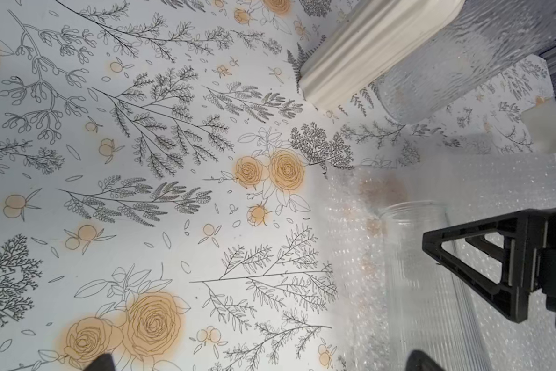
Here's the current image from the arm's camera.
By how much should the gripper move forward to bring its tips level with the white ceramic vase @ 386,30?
8.3 inches.
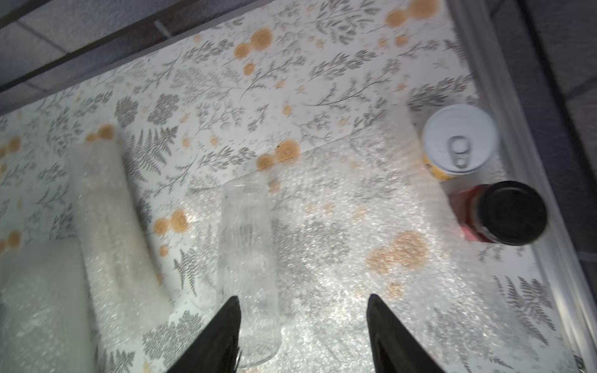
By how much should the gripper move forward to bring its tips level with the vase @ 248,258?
7.3 inches.
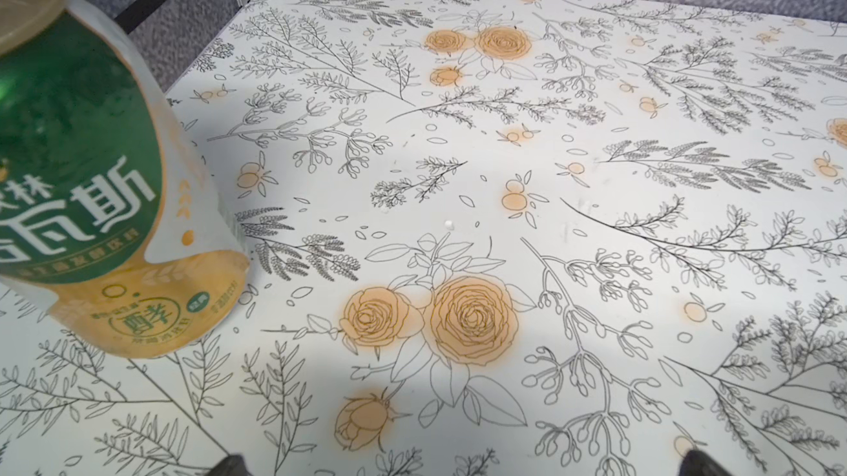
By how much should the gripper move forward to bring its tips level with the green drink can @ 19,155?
1.2 inches.
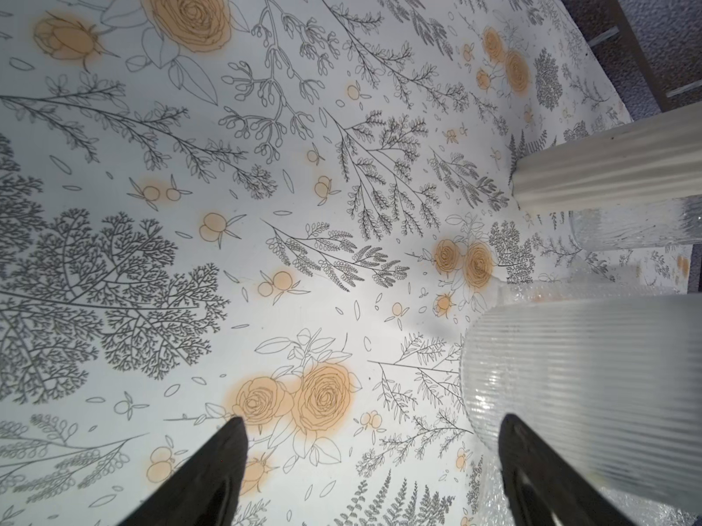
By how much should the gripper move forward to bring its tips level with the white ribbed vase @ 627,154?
6.5 inches.
